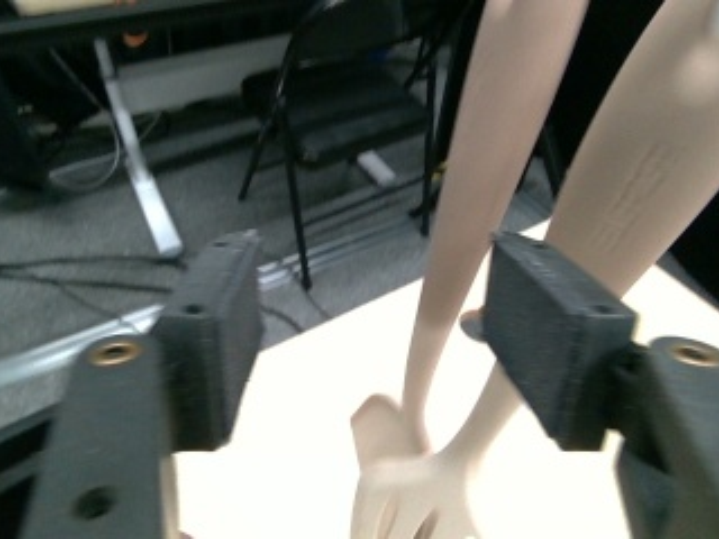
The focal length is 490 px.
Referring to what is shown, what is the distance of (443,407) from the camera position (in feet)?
1.516

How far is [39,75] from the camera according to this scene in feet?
5.172

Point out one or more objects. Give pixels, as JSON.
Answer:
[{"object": "spatula", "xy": [495, 169]}, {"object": "stand", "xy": [654, 169]}]

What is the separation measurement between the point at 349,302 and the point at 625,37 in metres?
0.955

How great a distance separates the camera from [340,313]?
133.5 centimetres

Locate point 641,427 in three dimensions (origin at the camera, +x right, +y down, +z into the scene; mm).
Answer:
(42, 24, 74)

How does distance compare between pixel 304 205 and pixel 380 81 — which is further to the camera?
pixel 304 205

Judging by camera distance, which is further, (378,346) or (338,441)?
(378,346)

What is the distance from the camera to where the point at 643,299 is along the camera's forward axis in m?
0.576

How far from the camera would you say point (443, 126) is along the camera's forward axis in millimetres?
1450

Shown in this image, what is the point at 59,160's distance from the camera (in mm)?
1697

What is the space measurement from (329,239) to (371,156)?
0.423 m

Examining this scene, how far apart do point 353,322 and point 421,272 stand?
0.941m

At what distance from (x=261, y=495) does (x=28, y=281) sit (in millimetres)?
1261

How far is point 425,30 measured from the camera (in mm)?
1150

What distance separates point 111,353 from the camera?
0.234 feet

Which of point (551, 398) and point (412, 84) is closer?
point (551, 398)

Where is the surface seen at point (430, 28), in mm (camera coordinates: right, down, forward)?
(166, -572, 1154)
